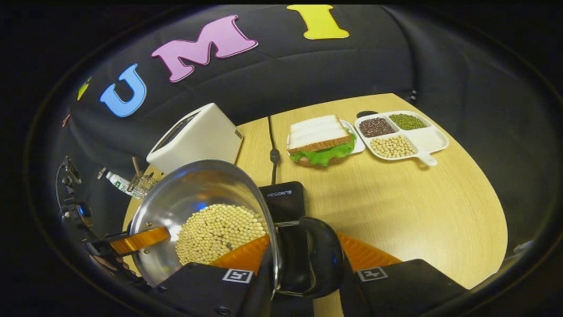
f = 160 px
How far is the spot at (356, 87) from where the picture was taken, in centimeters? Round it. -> 51 cm
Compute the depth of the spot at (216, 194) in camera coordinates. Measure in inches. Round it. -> 8 in
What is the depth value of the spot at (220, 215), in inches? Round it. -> 8 in
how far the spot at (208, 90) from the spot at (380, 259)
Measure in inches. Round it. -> 27 in
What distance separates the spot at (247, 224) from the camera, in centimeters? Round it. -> 18 cm
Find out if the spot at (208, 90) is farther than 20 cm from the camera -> yes
